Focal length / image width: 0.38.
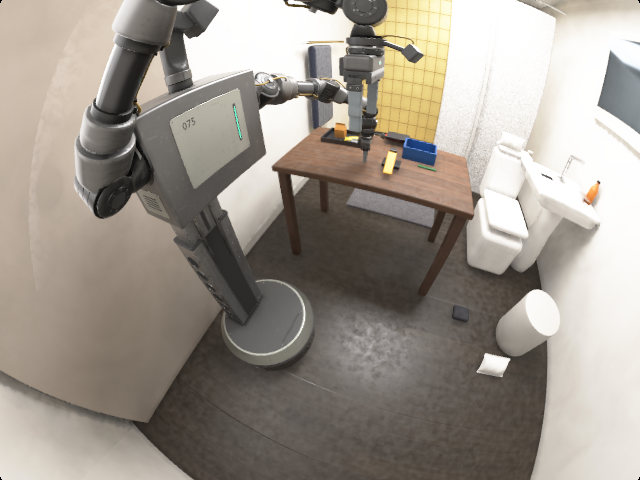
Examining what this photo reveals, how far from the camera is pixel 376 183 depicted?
1.13 meters

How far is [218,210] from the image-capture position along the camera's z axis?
83.3cm

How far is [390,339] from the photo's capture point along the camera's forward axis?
137.8 cm

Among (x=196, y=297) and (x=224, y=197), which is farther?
(x=224, y=197)

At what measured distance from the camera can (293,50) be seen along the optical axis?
5.117 feet

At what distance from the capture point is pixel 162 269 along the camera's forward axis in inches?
39.80

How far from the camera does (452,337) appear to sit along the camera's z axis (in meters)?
1.33

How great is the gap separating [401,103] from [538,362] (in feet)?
11.37

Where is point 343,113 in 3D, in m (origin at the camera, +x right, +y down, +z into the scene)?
(0.330, -1.776, 3.040)

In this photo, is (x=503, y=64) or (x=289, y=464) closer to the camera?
(x=289, y=464)

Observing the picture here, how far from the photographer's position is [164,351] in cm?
109.2

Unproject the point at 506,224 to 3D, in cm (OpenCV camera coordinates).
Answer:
(132.2, -11.0, 134.1)

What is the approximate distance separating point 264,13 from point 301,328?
2050 mm

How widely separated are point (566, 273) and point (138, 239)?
9.066 feet

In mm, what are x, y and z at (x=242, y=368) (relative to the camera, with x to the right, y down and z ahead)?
(-476, 790, 1278)

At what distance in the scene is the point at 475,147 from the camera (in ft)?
6.30

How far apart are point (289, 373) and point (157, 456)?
1039mm

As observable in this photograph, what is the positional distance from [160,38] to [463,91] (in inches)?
92.55

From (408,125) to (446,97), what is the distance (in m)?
1.49

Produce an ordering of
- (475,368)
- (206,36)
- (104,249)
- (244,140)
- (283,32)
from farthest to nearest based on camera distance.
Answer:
(283,32)
(475,368)
(206,36)
(104,249)
(244,140)

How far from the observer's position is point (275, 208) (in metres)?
2.16

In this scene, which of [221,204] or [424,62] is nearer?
[221,204]

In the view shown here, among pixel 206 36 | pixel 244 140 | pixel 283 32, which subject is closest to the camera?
pixel 244 140
